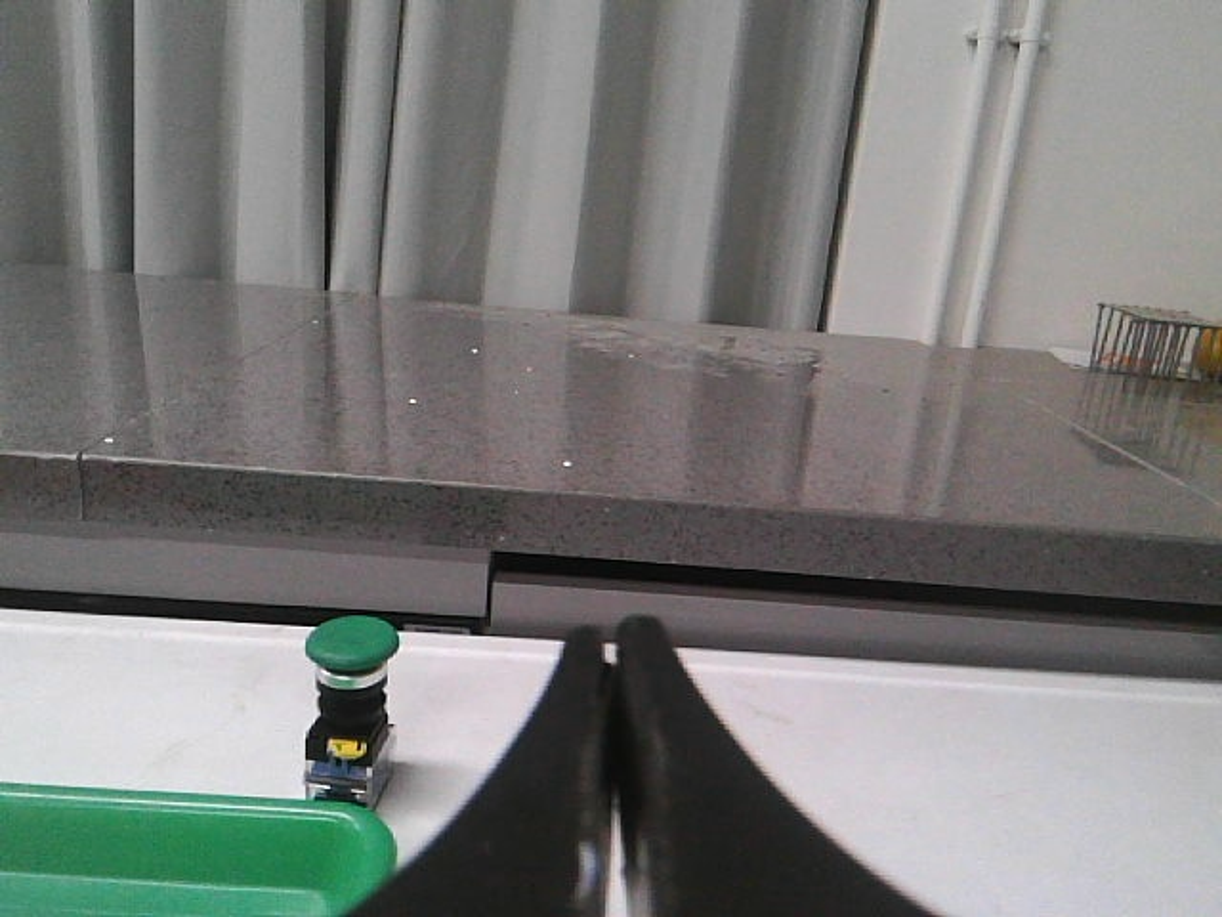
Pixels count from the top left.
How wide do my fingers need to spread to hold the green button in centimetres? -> About 3.7 cm.
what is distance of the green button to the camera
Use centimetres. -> That's 39.5 cm.
